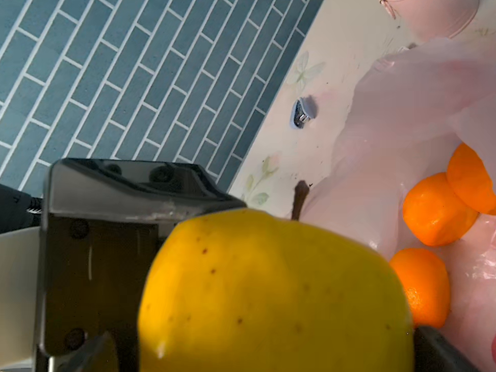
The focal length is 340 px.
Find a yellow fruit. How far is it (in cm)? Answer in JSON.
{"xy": [273, 327], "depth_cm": 7.6}
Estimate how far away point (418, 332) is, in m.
0.090
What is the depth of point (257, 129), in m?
0.886
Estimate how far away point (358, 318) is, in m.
0.079
